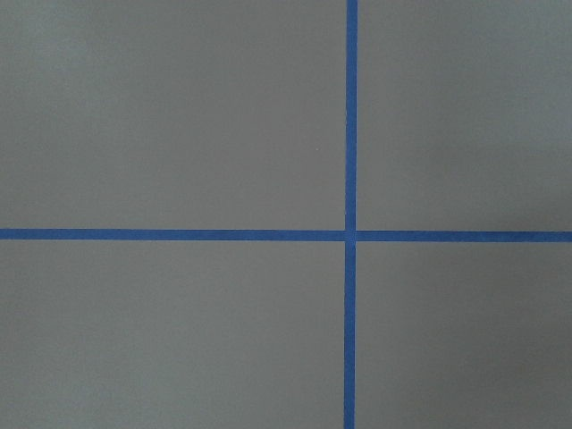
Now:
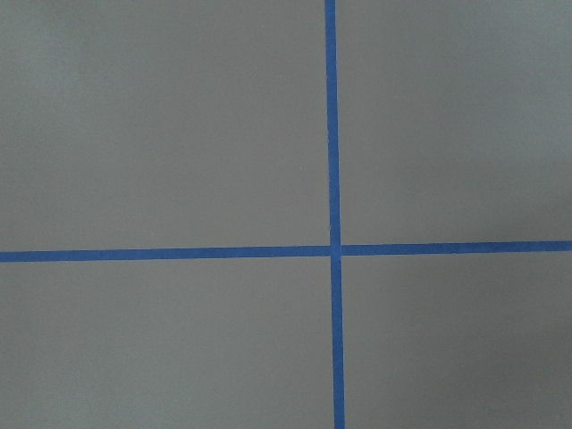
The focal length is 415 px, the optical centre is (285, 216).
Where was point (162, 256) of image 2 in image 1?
[171, 237]
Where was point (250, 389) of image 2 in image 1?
[259, 375]
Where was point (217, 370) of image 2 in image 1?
[225, 355]
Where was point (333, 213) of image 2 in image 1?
[349, 197]
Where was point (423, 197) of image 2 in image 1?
[442, 184]
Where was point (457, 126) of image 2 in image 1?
[479, 111]
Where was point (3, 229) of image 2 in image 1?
[5, 204]
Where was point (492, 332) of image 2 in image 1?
[507, 323]
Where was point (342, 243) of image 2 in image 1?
[357, 228]
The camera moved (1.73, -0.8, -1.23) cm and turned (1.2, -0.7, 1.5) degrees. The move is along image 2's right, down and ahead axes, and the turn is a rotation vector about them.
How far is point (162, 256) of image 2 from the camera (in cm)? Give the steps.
Match in image 1: (171, 237)
Lens distortion: small
With the camera's turn undone = (171, 237) rotated by (-1.2, 0.7, -1.5) degrees = (177, 249)
Disparity in x = 177 - 162 = 15 px
Pixels from centre = 177 - 285 = -108 px
Depth = (focal length * move right - pixels from centre * move ahead) / disparity = (415 * 1.73 - (-108) * (-1.23)) / 15 = (717.95 - 132.84) / 15 = 585.11 / 15 = 39.0 cm
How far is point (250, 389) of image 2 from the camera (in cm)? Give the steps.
Match in image 1: (259, 375)
Lens distortion: small
With the camera's turn undone = (259, 375) rotated by (-1.2, 0.7, -1.5) degrees = (268, 386)
Disparity in x = 268 - 250 = 18 px
Pixels from centre = 268 - 285 = -17 px
Depth = (focal length * move right - pixels from centre * move ahead) / disparity = (415 * 1.73 - (-17) * (-1.23)) / 18 = (717.95 - 20.91) / 18 = 697.04 / 18 = 38.7 cm
